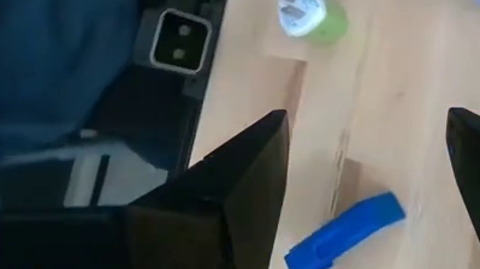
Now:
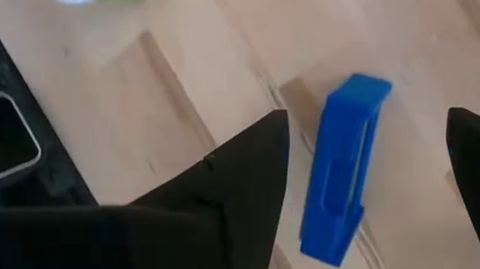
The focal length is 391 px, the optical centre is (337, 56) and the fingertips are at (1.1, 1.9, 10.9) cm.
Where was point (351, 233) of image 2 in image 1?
out of view
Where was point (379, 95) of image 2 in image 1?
[391, 219]
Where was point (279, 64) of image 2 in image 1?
[357, 146]
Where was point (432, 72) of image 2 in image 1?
[431, 235]
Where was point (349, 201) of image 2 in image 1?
[329, 256]
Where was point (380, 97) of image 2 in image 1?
[390, 221]
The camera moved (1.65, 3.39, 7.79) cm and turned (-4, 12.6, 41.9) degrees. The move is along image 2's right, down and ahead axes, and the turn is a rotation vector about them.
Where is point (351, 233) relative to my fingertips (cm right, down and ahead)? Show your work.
Same point in image 1: out of view, so can't triangulate
Estimated depth ≈ 14.8 cm
Right of the camera = (x - centre x) · depth / focal length = (351 - 337) · 14.8 / 391 = 0.5 cm
Down from the camera = (y - centre y) · depth / focal length = (233 - 56) · 14.8 / 391 = 6.7 cm
From the fingertips = (right, down, depth) - fingertips = (0.5, 6.7, 14.8) - (1.1, 1.9, 10.9) = (-0.6, 4.8, 3.9) cm
Between the fingers? no
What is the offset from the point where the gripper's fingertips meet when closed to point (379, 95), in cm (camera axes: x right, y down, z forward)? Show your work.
Same point in image 1: (391, 219)
Lens distortion: small
Without the rotation = (391, 219) rotated by (4, -12.6, -41.9) degrees = (392, 141)
Disparity in y = 141 - 95 = 46 px
Pixels from centre = 141 - 56 = 85 px
Depth = (focal length · move down - pixels from centre · move ahead) / disparity = (391 · 3.39 - 85 · 7.79) / 46 = (1325.49 - 662.15) / 46 = 663.34 / 46 = 14.4 cm
Right of the camera = (x - centre x) · depth / focal length = (379 - 337) · 14.4 / 391 = 1.5 cm
Down from the camera = (y - centre y) · depth / focal length = (95 - 56) · 14.4 / 391 = 1.4 cm
From the fingertips = (right, down, depth) - fingertips = (1.5, 1.4, 14.4) - (1.1, 1.9, 10.9) = (0.4, -0.5, 3.5) cm
Between the fingers? no
